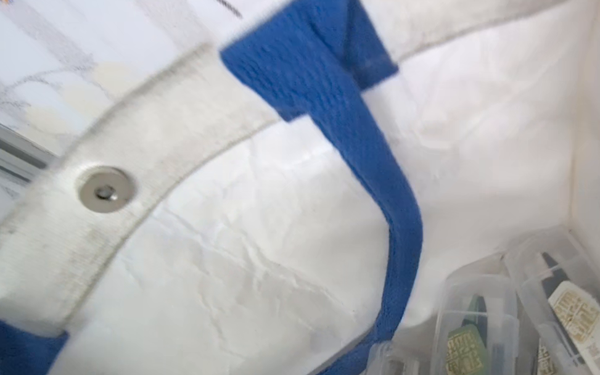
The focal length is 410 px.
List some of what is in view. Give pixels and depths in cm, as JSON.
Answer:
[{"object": "canvas bag", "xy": [75, 242], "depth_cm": 14.6}, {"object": "blue handle", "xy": [399, 242], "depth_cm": 18.6}]

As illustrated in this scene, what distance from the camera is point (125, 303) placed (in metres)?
0.15

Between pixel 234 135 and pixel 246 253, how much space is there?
5.8 centimetres

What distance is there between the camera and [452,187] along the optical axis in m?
0.17

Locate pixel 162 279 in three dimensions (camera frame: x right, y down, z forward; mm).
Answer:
(-50, 33, 164)

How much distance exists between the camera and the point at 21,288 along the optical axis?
138mm

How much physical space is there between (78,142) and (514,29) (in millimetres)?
128

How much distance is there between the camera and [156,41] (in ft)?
1.21

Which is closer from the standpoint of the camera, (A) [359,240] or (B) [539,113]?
(B) [539,113]

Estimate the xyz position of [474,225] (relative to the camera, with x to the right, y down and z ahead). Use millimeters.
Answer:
(89, 18, 198)

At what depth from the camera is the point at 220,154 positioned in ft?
0.49

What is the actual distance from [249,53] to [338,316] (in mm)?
155

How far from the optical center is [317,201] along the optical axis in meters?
0.17

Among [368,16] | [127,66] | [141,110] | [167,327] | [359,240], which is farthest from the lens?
[127,66]

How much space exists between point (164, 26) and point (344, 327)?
25.6 cm

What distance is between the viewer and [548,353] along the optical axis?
19.3 centimetres

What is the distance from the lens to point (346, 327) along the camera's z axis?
231mm

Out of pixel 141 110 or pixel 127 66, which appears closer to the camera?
pixel 141 110
